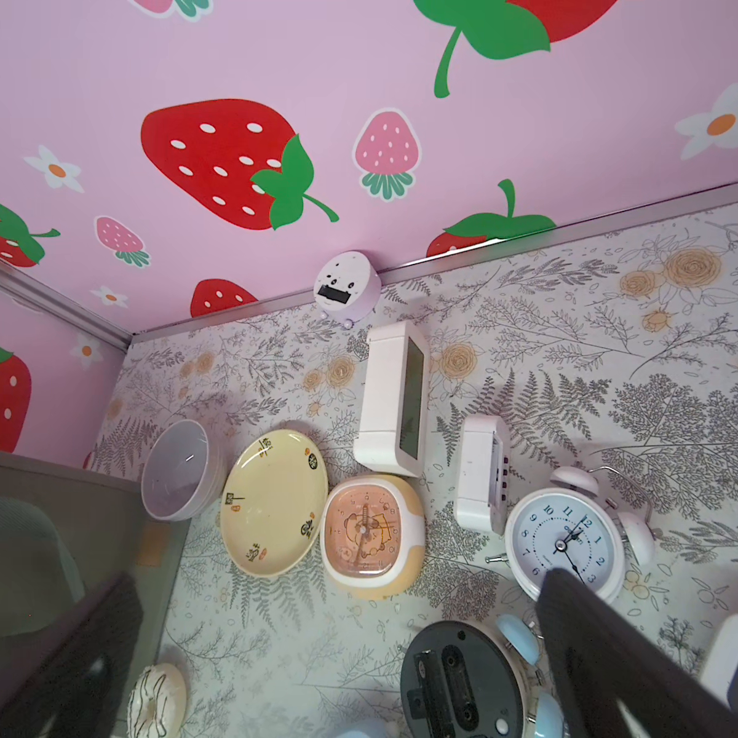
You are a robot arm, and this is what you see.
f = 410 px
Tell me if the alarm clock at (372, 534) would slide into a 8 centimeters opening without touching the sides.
no
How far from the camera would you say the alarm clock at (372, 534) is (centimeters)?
38.8 centimeters
